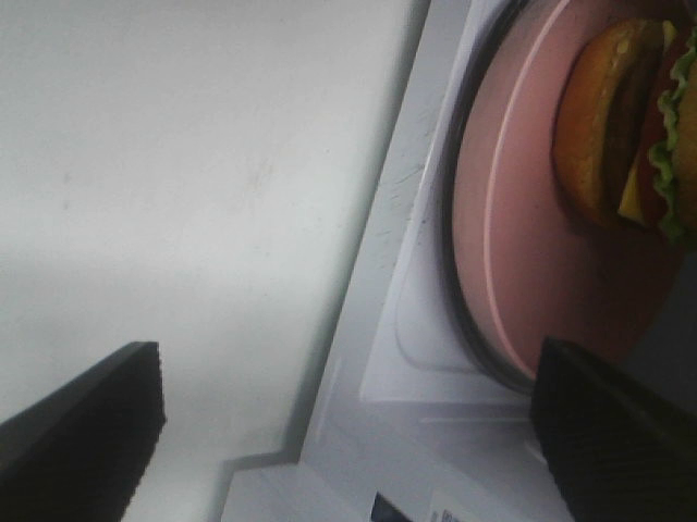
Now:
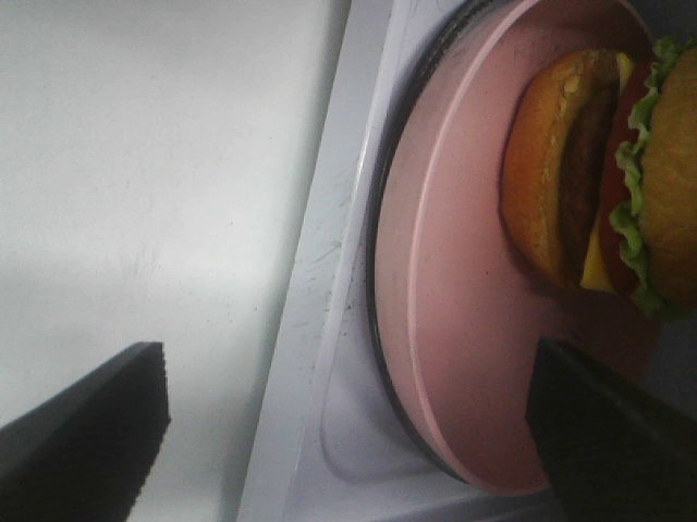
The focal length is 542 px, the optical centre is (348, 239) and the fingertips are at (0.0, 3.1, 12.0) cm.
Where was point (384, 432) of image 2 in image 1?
[443, 333]
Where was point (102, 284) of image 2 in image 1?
[234, 185]
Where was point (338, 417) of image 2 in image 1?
[409, 311]
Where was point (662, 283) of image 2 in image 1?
[687, 211]
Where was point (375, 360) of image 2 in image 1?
[440, 271]
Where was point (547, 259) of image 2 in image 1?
[590, 193]
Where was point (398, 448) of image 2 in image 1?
[450, 349]
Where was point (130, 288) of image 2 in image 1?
[252, 192]
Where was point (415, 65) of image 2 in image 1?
[496, 19]
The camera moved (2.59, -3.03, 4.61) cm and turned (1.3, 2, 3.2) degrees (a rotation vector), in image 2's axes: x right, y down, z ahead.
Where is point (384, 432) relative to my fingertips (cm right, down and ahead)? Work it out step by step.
In image 1: (443, 333)
Lens distortion: small
Corrected for the turn = (443, 333) rotated by (-1.3, -2, -3.2) degrees = (429, 340)
Disparity in y = 340 - 432 = -92 px
Pixels from centre = 340 - 239 = 101 px
Depth = (focal length × move down - pixels from centre × move ahead) / disparity = (542 × (-3.03) - 101 × 4.61) / (-92) = (-1642.26 - 465.61) / (-92) = -2107.87 / (-92) = 22.9 cm
Right of the camera = (x - centre x) × depth / focal length = (384 - 348) × 22.9 / 542 = 1.5 cm
Down from the camera = (y - centre y) × depth / focal length = (432 - 239) × 22.9 / 542 = 8.2 cm
From the fingertips = (right, down, depth) - fingertips = (1.5, 8.2, 22.9) - (0.0, 3.1, 12.0) = (1.5, 5.1, 10.9) cm
Would closing now pinch that exact spot? no
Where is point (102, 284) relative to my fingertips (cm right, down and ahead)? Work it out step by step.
In image 1: (234, 185)
Lens distortion: small
Corrected for the turn = (234, 185) rotated by (-1.3, -2, -3.2) degrees = (212, 204)
Disparity in x = 212 - 102 = 110 px
Pixels from centre = 212 - 348 = -136 px
Depth = (focal length × move right - pixels from centre × move ahead) / disparity = (542 × 2.59 - (-136) × 4.61) / 110 = (1403.78 - (-626.96)) / 110 = 2030.74 / 110 = 18.5 cm
Right of the camera = (x - centre x) × depth / focal length = (102 - 348) × 18.5 / 542 = -8.4 cm
Down from the camera = (y - centre y) × depth / focal length = (284 - 239) × 18.5 / 542 = 1.5 cm
From the fingertips = (right, down, depth) - fingertips = (-8.4, 1.5, 18.5) - (0.0, 3.1, 12.0) = (-8.4, -1.6, 6.5) cm
Would closing now pinch that exact spot? no
